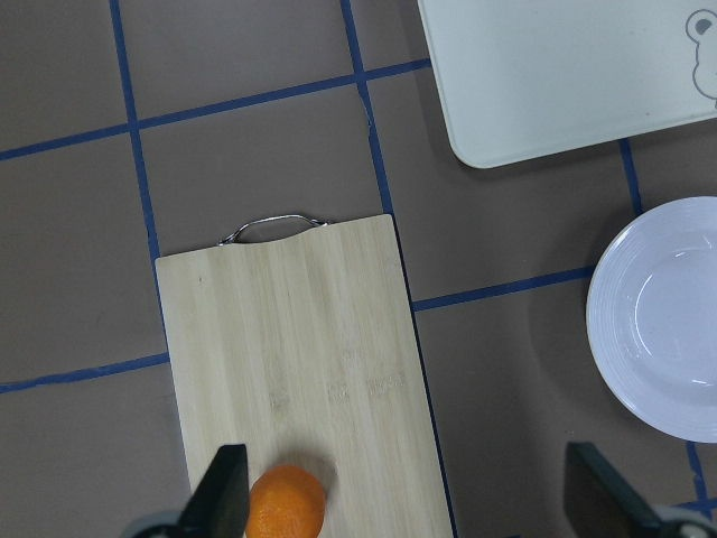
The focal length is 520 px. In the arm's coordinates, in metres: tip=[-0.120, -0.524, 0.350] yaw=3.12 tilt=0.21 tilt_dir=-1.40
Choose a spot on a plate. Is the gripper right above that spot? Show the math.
Plate: at (653, 286)
Going straight down, the gripper lands at: (392, 362)
Error right in the image ≈ 0.250 m
Error up in the image ≈ 0.069 m
Image right, in the arm's axes = (cos(yaw), sin(yaw)) = (cos(3.12), sin(3.12)) = (-1.000, 0.022)
Image up, in the arm's axes = (-sin(yaw), cos(yaw)) = (-0.022, -1.000)
Move = error right × image right + error up × image up = 0.250 × (-1.000, 0.022) + 0.069 × (-0.022, -1.000) = (-0.252, -0.064) m
Goal = tip + move = (-0.120, -0.524) + (-0.252, -0.064) = (-0.372, -0.588) m
Distance to move = √((-0.252)² + (-0.064)²) = 0.260 m
Lined up (within 0.02 m)? 0.260 ≥ 0.02, so no
